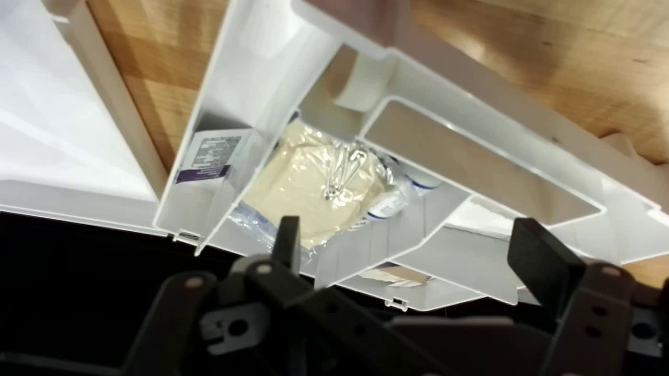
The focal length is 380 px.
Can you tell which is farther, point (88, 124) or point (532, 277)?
point (88, 124)

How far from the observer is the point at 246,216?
26.1 cm

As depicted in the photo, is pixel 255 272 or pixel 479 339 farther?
pixel 255 272

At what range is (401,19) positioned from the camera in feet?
0.401

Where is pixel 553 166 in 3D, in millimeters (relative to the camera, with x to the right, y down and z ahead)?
(86, -8, 150)

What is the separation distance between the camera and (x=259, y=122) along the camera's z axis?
7.70 inches

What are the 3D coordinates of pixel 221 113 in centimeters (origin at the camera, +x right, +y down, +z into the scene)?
(-6.0, -4.0, 20.4)

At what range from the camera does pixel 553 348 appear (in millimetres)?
76

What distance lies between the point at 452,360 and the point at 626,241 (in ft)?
0.563

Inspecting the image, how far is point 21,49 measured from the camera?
18.8cm

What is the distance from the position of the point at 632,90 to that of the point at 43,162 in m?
0.360

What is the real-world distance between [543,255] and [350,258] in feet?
0.425

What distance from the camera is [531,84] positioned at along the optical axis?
167 mm

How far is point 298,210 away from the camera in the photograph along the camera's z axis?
0.700 ft

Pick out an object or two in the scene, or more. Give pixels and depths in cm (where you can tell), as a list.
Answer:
- purple-banded packet [209, 152]: 21.9 cm
- clear bag [309, 192]

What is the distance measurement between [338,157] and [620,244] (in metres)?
0.156

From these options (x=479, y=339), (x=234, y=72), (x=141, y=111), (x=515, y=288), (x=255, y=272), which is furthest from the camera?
(x=515, y=288)

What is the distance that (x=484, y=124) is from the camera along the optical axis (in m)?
0.136
